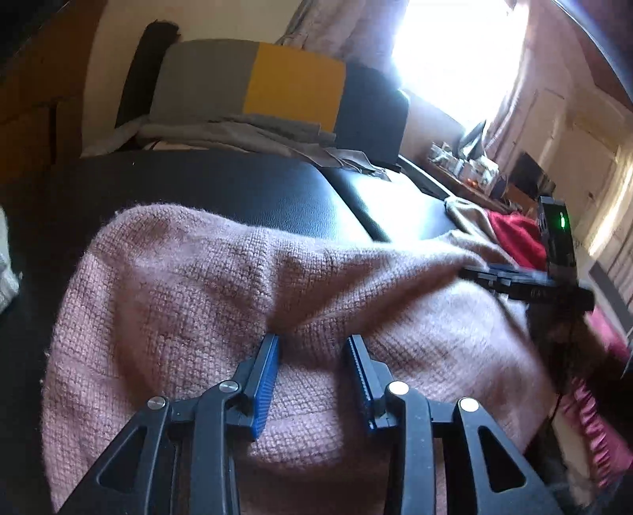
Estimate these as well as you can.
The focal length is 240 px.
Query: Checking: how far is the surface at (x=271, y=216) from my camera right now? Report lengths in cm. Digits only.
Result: 27.4
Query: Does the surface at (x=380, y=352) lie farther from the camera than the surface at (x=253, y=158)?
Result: No.
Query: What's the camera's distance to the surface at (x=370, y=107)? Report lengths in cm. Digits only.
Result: 87.2
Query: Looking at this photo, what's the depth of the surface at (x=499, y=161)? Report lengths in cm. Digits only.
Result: 123.1
